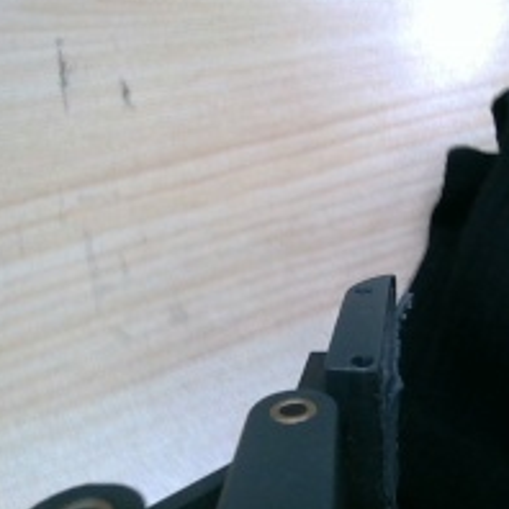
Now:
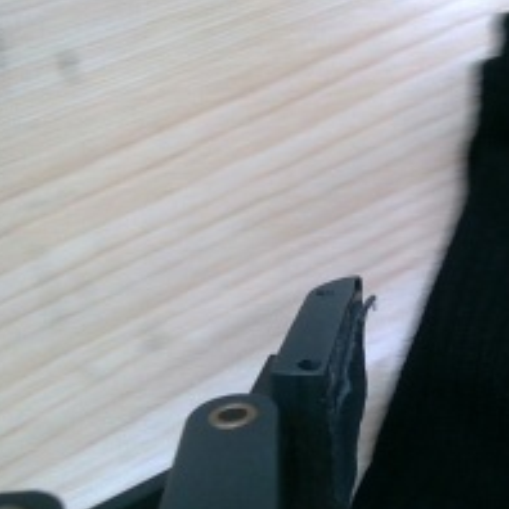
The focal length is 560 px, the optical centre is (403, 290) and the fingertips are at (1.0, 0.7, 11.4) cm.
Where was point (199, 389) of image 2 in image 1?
[213, 356]
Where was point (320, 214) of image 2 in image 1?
[322, 238]
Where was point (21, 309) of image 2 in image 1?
[72, 277]
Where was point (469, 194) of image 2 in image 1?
[430, 240]
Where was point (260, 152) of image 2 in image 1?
[278, 185]
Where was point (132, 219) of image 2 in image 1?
[170, 221]
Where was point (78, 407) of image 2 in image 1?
[113, 358]
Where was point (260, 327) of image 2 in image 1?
[266, 316]
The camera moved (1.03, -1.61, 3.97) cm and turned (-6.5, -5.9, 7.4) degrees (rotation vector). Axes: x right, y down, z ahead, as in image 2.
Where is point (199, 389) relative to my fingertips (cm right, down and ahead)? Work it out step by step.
Same point in image 1: (213, 356)
Lens distortion: small
Corrected for the turn = (213, 356) rotated by (6.5, 5.9, -7.4) degrees = (282, 311)
Shift in x = 282 - 199 = 83 px
Pixels from centre = 282 - 403 = -121 px
Depth = (focal length · move right - pixels from centre · move ahead) / shift = (560 · 1.03 - (-121) · 3.97) / 83 = (576.8 - (-480.37)) / 83 = 1057.17 / 83 = 12.7 cm
Right of the camera = (x - centre x) · depth / focal length = (199 - 403) · 12.7 / 560 = -4.6 cm
Down from the camera = (y - centre y) · depth / focal length = (389 - 290) · 12.7 / 560 = 2.2 cm
Offset = (right, down, depth) - fingertips = (-4.6, 2.2, 12.7) - (1.0, 0.7, 11.4) = (-5.6, 1.5, 1.3) cm
Would closing now pinch that exact spot? no
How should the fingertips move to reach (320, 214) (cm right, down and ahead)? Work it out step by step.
Same point in image 1: (322, 238)
Lens distortion: small
Corrected for the turn = (322, 238) rotated by (6.5, 5.9, -7.4) degrees = (369, 181)
Shift in x = 369 - 320 = 49 px
Pixels from centre = 369 - 403 = -34 px
Depth = (focal length · move right - pixels from centre · move ahead) / shift = (560 · 1.03 - (-34) · 3.97) / 49 = (576.8 - (-134.98)) / 49 = 711.78 / 49 = 14.5 cm
Right of the camera = (x - centre x) · depth / focal length = (320 - 403) · 14.5 / 560 = -2.1 cm
Down from the camera = (y - centre y) · depth / focal length = (214 - 290) · 14.5 / 560 = -2.0 cm
Offset = (right, down, depth) - fingertips = (-2.1, -2.0, 14.5) - (1.0, 0.7, 11.4) = (-3.1, -2.7, 3.1) cm
Would closing now pinch that exact spot? no
